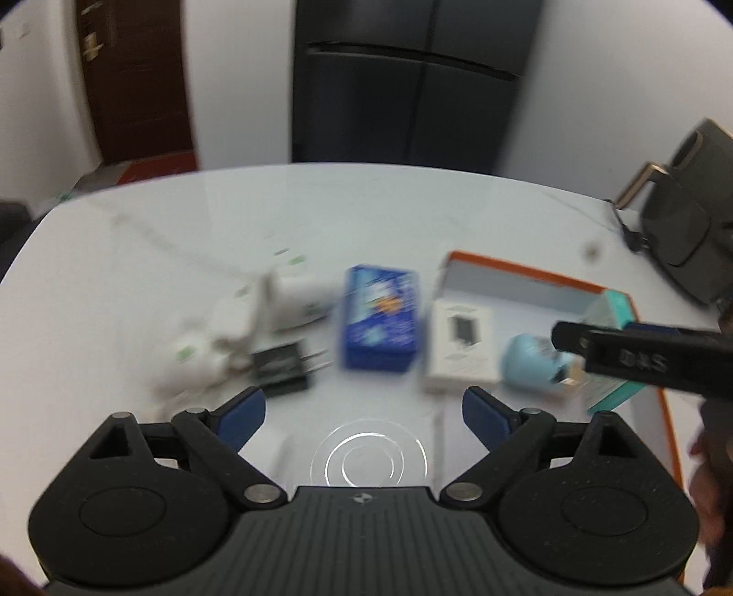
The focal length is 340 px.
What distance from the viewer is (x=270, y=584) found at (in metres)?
0.037

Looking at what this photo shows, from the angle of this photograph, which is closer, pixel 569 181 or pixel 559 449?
pixel 559 449

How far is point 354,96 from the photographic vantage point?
3.400 feet

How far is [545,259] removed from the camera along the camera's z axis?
421mm

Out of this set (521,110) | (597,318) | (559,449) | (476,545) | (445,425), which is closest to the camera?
(476,545)

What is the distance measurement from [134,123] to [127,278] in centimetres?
205.8

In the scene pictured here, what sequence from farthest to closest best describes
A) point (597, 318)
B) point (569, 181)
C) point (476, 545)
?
point (569, 181) > point (597, 318) > point (476, 545)

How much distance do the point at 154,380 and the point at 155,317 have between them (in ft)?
0.230

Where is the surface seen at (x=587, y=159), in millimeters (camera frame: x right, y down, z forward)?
(732, -514, 873)

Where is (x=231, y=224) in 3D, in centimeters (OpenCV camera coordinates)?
(-16.3, -11.0, 38.4)

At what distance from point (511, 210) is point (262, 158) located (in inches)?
39.29

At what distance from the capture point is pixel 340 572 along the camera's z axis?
4.1cm

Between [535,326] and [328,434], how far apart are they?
24.4 cm

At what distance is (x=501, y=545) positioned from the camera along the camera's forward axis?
0.148 ft

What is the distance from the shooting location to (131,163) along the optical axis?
5.536ft

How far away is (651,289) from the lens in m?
0.433

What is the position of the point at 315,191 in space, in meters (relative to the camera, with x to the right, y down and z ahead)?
(-0.067, -0.166, 0.439)

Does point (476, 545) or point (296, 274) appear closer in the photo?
point (476, 545)

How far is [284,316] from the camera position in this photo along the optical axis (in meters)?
0.290

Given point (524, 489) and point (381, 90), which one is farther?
point (381, 90)

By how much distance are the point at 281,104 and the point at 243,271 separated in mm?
949

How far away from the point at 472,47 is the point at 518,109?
0.361 metres

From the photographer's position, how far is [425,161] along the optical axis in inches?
51.59
